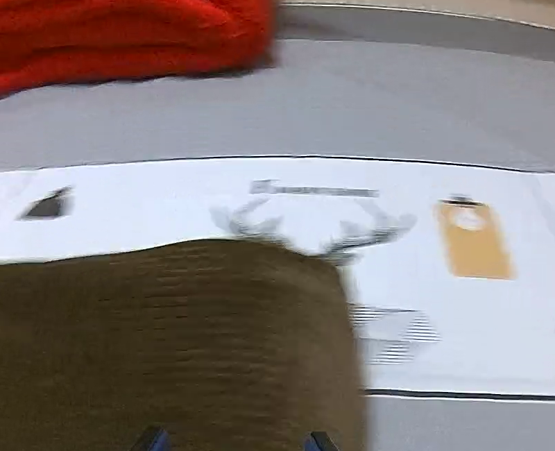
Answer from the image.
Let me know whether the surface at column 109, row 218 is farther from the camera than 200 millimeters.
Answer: yes
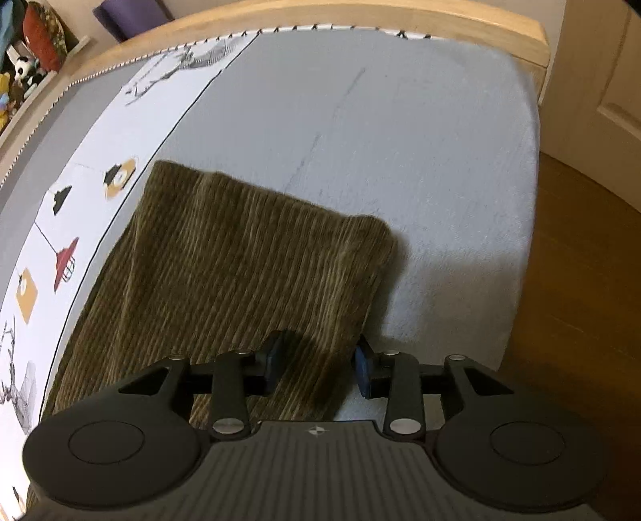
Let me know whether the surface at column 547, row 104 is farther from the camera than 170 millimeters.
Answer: yes
